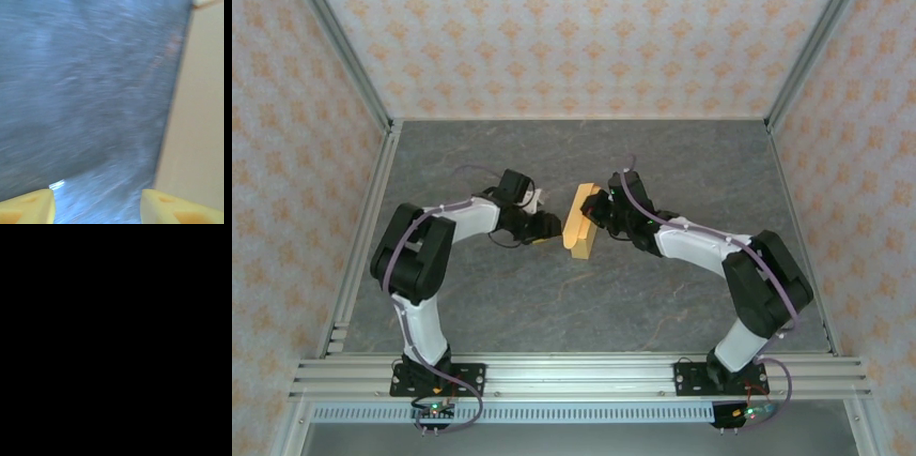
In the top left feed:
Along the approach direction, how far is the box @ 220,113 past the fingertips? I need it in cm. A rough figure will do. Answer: 3 cm
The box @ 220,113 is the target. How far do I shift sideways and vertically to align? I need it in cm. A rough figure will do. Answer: 6 cm right, then 3 cm up
